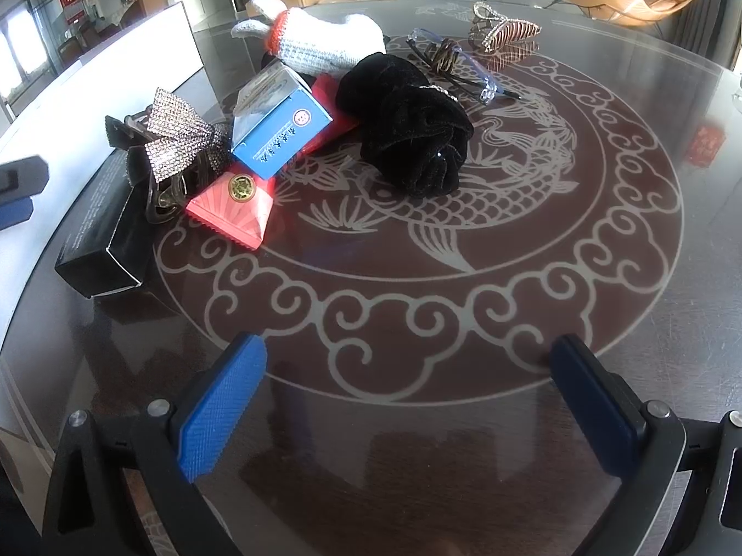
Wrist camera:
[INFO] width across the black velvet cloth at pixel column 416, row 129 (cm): 4.8
